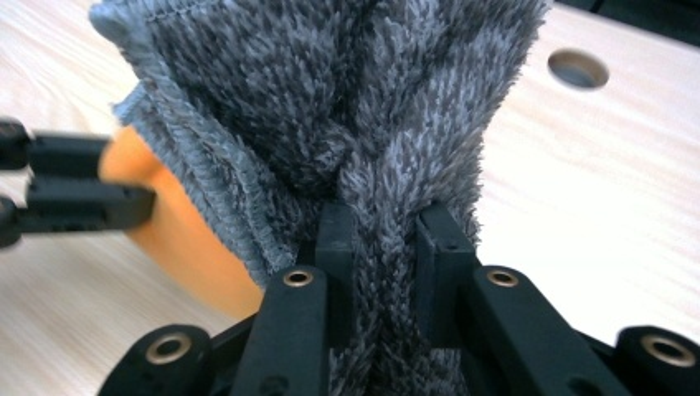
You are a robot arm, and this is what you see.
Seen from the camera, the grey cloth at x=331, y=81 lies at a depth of 8.1cm.
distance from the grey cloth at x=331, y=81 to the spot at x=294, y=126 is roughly 2.2cm
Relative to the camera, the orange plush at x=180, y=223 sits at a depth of 13.6cm.
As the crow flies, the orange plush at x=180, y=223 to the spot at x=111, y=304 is 10.5cm.
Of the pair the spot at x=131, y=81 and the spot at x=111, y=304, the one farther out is the spot at x=131, y=81.
